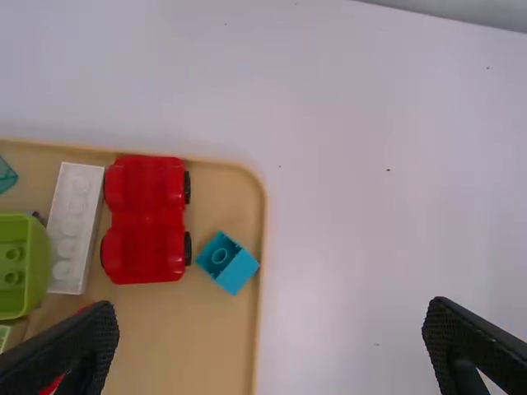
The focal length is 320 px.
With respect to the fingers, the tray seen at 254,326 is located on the left.
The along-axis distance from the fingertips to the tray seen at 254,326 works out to 0.12 m.
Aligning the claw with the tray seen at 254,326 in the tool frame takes 0.01 m left and 0.14 m down.
